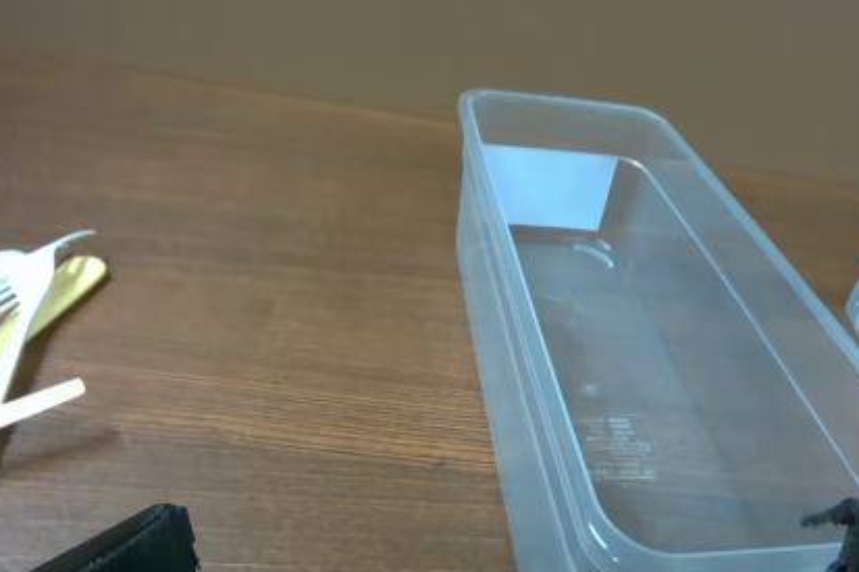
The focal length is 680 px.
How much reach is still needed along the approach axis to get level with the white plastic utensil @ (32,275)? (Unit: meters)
0.228 meters
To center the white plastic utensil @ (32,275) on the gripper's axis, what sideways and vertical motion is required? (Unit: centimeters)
left by 23.9 centimeters / down by 6.1 centimeters
